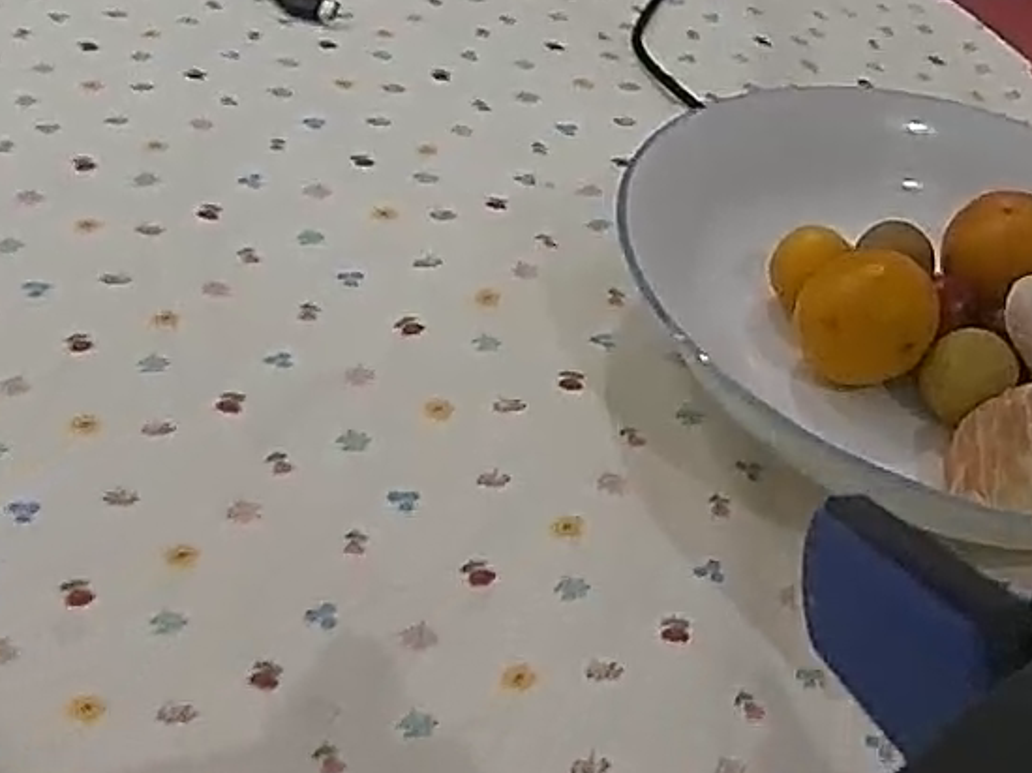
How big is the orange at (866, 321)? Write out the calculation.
Physical size ≈ 3.6 cm
Opposite edges: (866, 250), (866, 385)
Size in the image = 385 - 250 = 135 px
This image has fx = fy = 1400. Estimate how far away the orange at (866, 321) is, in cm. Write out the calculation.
Distance = focal length · physical size / size in the image = 1400 · 3.6 / 135 = 37.3 cm
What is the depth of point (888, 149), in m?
0.440
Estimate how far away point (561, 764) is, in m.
0.261
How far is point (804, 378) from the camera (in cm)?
36.8
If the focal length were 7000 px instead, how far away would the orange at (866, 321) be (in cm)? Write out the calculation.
Distance = focal length · physical size / size in the image = 7000 · 3.6 / 135 = 186.7 cm
